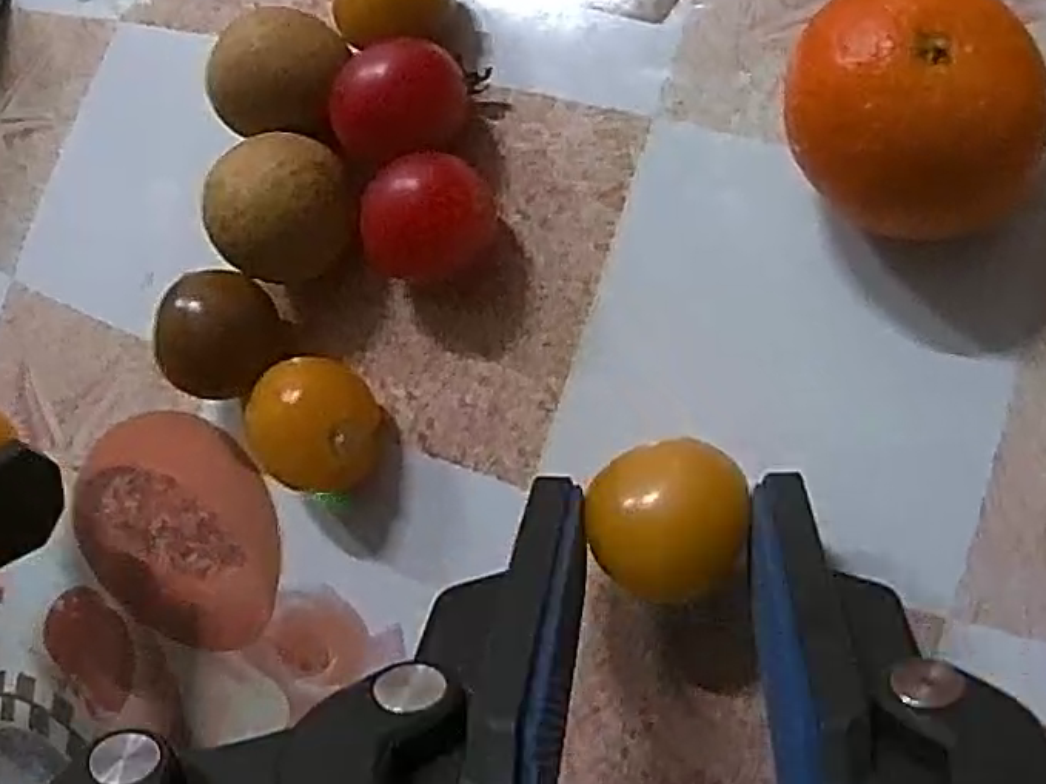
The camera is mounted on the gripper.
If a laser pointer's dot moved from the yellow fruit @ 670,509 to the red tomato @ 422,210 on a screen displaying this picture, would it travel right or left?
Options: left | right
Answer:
left
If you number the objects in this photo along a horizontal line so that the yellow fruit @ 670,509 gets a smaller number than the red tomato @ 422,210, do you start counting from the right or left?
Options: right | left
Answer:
right
